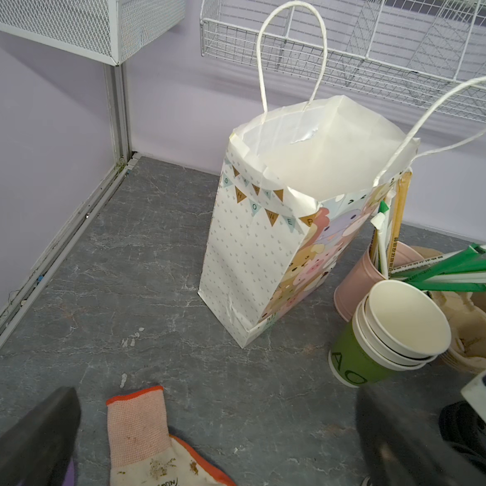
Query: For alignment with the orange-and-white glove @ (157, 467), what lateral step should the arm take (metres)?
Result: Left by 0.056 m
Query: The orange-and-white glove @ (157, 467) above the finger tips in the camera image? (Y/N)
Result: N
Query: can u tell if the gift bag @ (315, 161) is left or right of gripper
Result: Right
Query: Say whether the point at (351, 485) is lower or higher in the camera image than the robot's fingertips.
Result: Lower
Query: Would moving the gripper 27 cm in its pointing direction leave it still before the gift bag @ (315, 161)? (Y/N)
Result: Y
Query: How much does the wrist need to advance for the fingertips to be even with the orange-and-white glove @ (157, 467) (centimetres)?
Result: 10.4 cm
